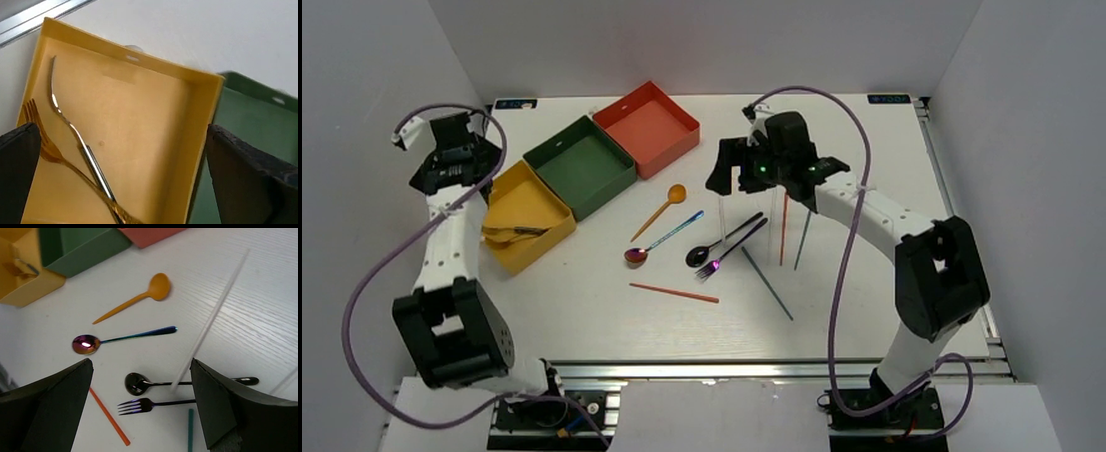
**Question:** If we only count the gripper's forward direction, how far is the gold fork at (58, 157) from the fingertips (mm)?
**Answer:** Roughly 70 mm.

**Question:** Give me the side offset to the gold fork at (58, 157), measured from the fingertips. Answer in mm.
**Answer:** 74 mm left.

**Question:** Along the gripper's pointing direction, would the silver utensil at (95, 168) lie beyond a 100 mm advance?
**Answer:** No.

